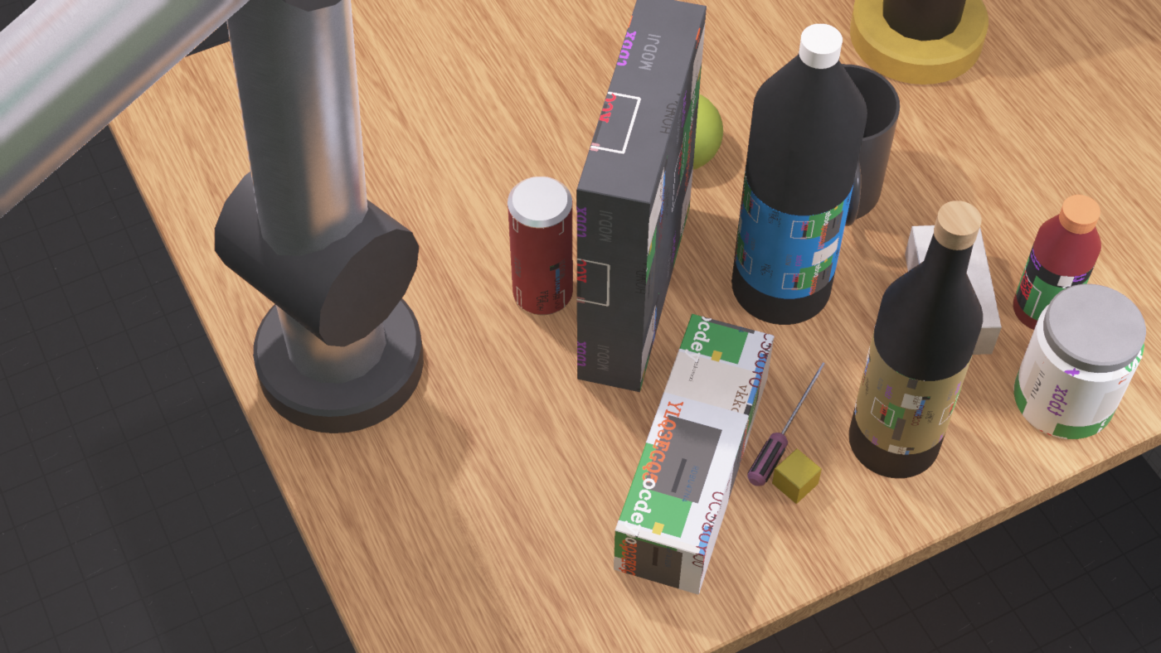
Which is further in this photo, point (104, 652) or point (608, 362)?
point (104, 652)

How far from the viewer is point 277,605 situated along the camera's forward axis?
7.145 feet

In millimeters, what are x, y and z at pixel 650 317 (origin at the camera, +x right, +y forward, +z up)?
(58, 1432, 7)

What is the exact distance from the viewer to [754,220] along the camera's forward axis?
1.42 metres

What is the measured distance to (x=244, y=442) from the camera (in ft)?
7.57

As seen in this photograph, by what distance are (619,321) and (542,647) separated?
0.866ft

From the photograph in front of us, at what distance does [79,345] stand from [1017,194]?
4.464ft

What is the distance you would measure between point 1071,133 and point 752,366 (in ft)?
1.47

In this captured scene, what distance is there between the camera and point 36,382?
2.36 m

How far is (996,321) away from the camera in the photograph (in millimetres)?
1463

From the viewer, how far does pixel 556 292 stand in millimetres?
1490

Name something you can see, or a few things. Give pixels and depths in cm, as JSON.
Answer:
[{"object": "box", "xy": [637, 191], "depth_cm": 126.4}]

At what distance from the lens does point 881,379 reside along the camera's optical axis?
4.365ft

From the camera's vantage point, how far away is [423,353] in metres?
1.49

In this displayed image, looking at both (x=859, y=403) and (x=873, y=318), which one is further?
(x=873, y=318)

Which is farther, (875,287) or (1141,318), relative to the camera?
(875,287)

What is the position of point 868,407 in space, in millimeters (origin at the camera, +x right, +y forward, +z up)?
(227, 1373, -64)

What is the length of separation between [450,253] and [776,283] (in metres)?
0.30
